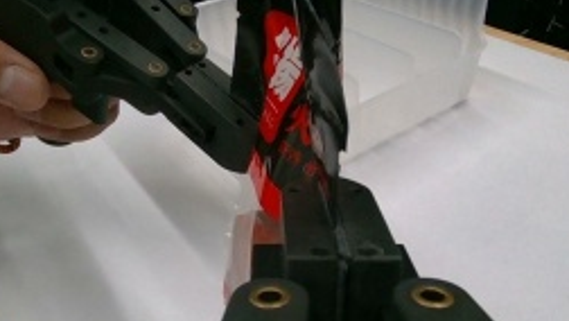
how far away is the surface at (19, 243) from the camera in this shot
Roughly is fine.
Somewhere near 31 centimeters.
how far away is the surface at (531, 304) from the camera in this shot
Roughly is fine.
Somewhere near 25 centimeters.
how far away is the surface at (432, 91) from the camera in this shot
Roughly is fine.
Somewhere near 37 centimeters.
